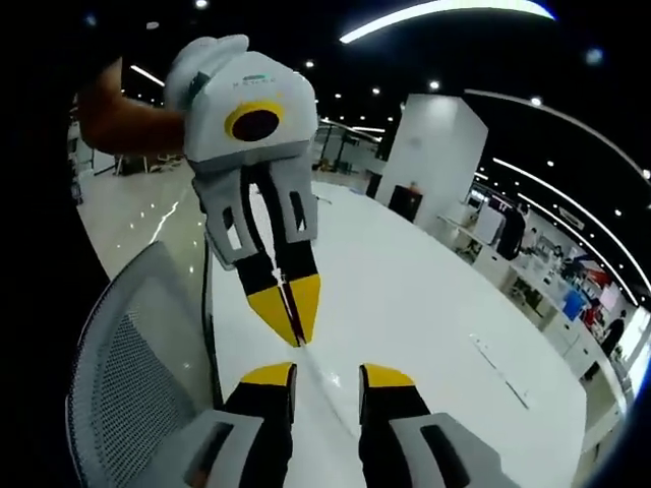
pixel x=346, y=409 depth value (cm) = 25.8
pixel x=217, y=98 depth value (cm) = 6.6
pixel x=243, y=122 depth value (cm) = 7.9
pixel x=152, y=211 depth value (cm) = 226.9
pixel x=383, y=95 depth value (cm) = 300.5
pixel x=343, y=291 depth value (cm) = 51.0
